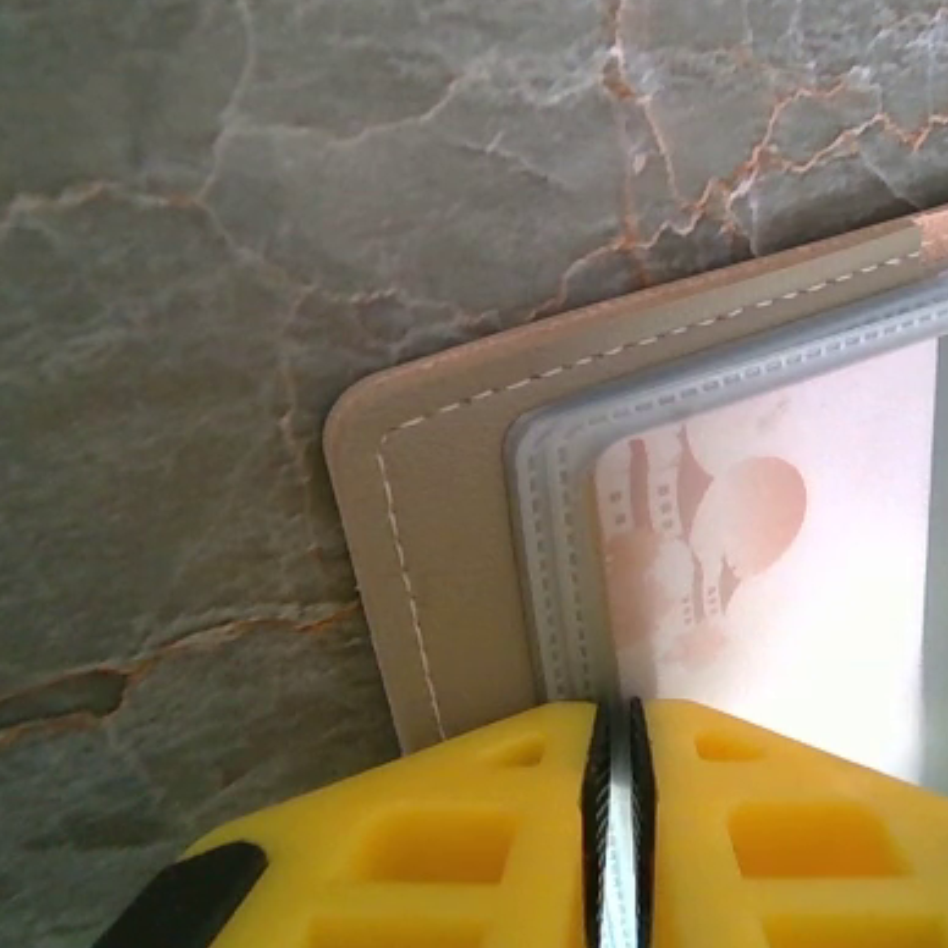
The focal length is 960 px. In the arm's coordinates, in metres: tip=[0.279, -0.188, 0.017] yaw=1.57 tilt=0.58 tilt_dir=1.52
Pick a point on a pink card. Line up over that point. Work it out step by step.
Pink card: at (814, 558)
Spot straight below the gripper: (578, 698)
Gap right in the image ~ 0.023 m
Gap up in the image ~ 0.013 m
Image right, in the arm's axes = (cos(yaw), sin(yaw)) = (cos(1.57), sin(1.57)) = (0.001, 1.000)
Image up, in the arm's axes = (-sin(yaw), cos(yaw)) = (-1.000, 0.001)
Move = gap right * image right + gap up * image up = 0.023 * (0.001, 1.000) + 0.013 * (-1.000, 0.001) = (-0.013, 0.023) m
Goal = tip + move = (0.279, -0.188) + (-0.013, 0.023) = (0.266, -0.165) m
Length of the move = sqrt((-0.013)**2 + 0.023**2) = 0.026 m
Lined up before the move (within 0.02 m)? 0.026 >= 0.02, so no
